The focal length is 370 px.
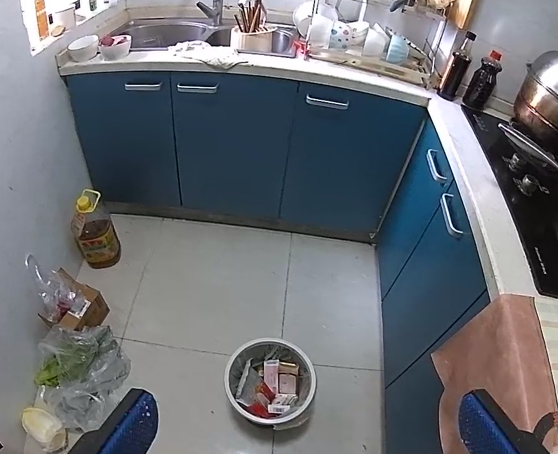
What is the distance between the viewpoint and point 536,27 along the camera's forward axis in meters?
0.802

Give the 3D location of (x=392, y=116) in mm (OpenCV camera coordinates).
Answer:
(356, -365, 1098)

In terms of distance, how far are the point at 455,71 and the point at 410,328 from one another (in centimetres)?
79.6

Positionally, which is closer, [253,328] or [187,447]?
[187,447]

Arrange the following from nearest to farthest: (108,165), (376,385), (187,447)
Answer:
(187,447) → (376,385) → (108,165)

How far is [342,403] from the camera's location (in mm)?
1120

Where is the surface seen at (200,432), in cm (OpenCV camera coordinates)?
(-26.3, 64.5, 101.8)

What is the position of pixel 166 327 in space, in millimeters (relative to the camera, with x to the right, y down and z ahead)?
(-420, 356, 1263)

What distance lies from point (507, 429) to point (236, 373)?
962mm

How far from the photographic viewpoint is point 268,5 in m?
1.277

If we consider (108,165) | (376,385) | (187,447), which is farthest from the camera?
(108,165)

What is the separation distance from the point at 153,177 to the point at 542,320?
53.82 inches

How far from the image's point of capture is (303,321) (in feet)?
4.358

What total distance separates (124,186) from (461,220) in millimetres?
1276

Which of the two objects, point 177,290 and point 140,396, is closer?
point 140,396

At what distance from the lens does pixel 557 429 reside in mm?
370

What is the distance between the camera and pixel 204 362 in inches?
46.72

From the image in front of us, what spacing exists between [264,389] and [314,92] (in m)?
0.906

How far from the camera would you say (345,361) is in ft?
4.039

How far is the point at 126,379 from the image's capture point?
3.640ft

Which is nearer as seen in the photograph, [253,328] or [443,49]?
[443,49]

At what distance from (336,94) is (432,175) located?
1.281ft

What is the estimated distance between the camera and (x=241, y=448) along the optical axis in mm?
993
